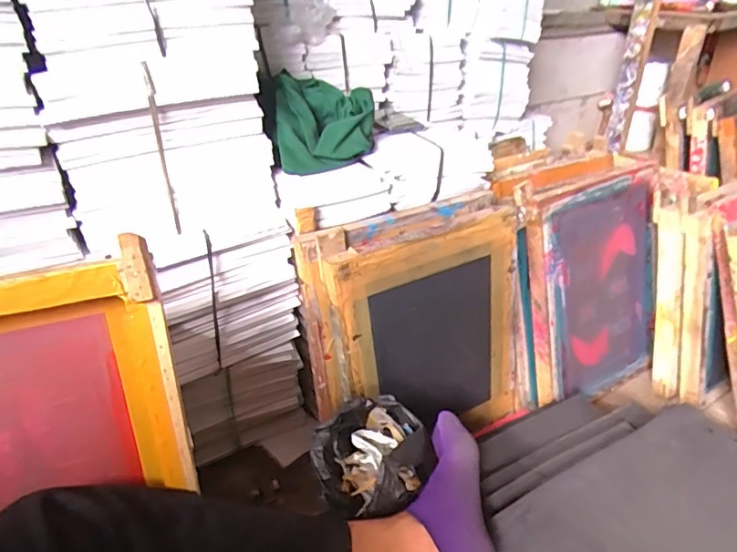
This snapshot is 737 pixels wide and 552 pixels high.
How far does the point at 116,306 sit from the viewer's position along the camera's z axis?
569mm

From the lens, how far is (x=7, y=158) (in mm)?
641

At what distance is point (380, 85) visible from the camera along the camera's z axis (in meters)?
1.043

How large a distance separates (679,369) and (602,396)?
156 millimetres

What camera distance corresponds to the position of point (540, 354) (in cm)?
99.7

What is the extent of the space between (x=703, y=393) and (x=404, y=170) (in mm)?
749

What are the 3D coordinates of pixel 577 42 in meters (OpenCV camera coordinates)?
(0.634, -0.709, 1.552)

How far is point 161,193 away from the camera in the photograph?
74.7cm

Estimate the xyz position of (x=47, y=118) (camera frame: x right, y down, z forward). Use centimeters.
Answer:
(-40.9, -20.1, 65.4)

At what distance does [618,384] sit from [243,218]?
852 millimetres

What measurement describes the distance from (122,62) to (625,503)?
2.953ft

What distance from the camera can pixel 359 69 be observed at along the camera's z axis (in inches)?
39.48

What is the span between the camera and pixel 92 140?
2.257 feet

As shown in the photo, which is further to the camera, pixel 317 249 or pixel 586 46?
pixel 586 46

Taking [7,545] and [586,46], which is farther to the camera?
[586,46]

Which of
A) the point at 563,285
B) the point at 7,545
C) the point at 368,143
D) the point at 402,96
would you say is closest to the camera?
the point at 7,545

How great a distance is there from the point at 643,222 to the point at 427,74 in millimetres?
541

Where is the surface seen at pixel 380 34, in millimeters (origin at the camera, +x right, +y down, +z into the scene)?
(24, -475, 1005)

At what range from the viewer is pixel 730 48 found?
1.638 m

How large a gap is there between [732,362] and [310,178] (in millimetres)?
833

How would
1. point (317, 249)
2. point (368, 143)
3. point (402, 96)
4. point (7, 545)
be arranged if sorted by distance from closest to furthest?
1. point (7, 545)
2. point (317, 249)
3. point (368, 143)
4. point (402, 96)

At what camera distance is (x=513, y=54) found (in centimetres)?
117.5

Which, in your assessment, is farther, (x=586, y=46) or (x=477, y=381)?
(x=586, y=46)
